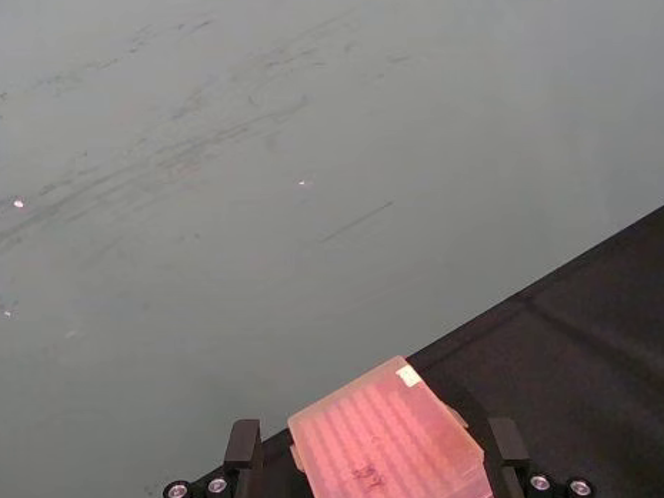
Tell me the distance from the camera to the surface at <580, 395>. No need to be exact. roughly 34 cm
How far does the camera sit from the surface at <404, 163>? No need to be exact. roughly 79 cm
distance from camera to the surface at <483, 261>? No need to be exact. roughly 88 cm
